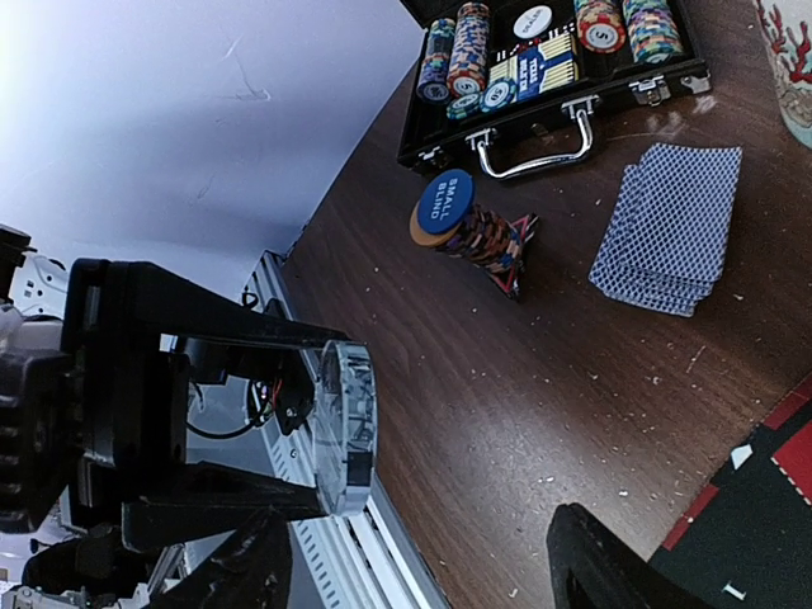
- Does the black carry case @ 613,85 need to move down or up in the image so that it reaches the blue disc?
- down
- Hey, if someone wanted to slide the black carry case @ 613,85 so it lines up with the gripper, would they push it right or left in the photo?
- left
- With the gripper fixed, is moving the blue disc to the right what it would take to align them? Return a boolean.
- false
